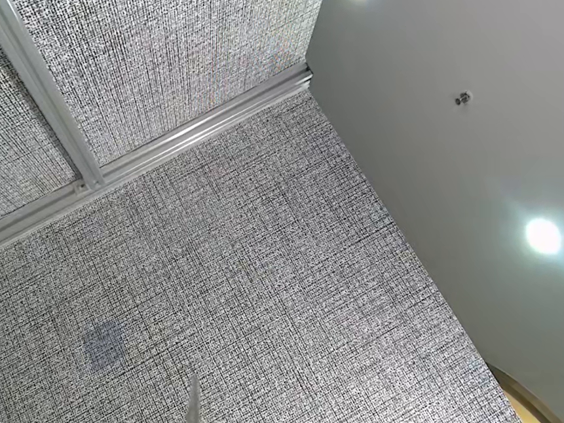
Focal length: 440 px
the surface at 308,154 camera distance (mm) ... 896
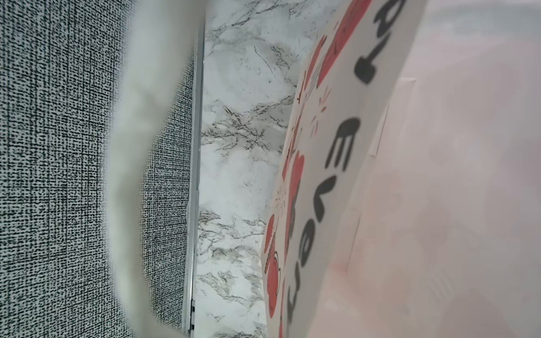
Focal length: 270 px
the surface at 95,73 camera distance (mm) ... 354
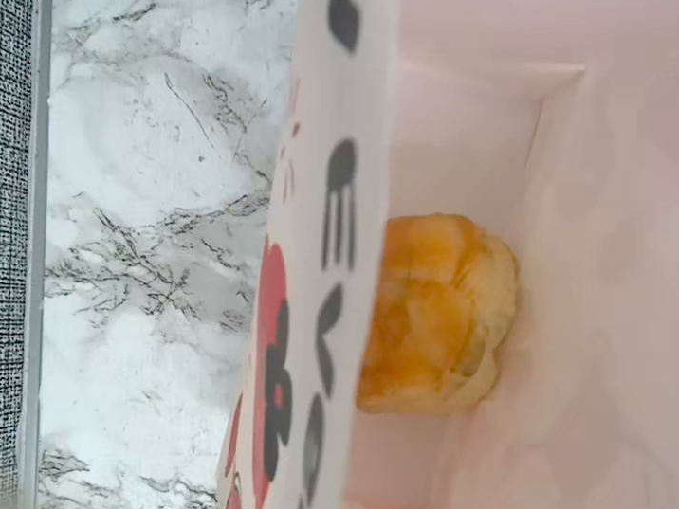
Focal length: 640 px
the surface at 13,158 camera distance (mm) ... 447
